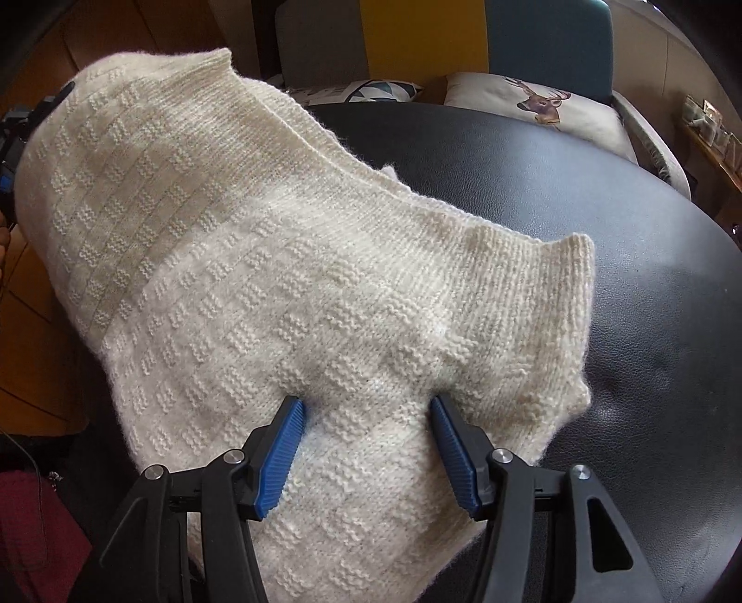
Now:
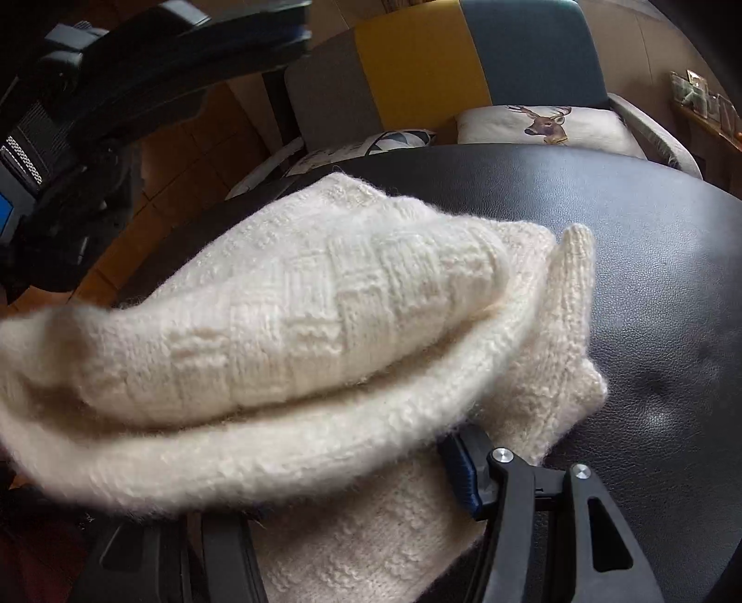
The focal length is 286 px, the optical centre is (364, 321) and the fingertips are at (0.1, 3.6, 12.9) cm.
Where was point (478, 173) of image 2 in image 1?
[461, 138]
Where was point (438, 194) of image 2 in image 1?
[414, 152]
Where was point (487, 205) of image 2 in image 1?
[464, 171]
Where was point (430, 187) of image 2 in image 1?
[407, 143]
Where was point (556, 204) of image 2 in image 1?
[537, 186]
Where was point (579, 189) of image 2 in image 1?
[563, 176]
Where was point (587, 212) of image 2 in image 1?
[567, 201]
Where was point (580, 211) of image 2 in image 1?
[560, 198]
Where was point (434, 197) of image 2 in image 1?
[410, 154]
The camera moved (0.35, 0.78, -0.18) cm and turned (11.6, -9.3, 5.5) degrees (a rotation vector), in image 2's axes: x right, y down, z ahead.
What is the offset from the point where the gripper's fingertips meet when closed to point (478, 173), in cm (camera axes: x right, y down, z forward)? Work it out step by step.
In image 1: (461, 138)
Lens distortion: too large to triangulate
Depth by eye ≈ 25.5 cm
Right of the camera ≈ 12.1 cm
Down from the camera ≈ -15.7 cm
From the fingertips = (right, down, depth) - fingertips = (12.1, -15.7, 25.5) - (0.1, 3.6, 12.9) = (12.0, -19.3, 12.6) cm
Would closing now pinch that exact spot? no
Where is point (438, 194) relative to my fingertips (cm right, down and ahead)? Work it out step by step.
In image 1: (414, 152)
Lens distortion: too large to triangulate
Depth by eye ≈ 25.5 cm
Right of the camera ≈ 7.3 cm
Down from the camera ≈ -12.5 cm
From the fingertips = (right, down, depth) - fingertips = (7.3, -12.5, 25.5) - (0.1, 3.6, 12.9) = (7.2, -16.1, 12.6) cm
Would closing now pinch that exact spot? no
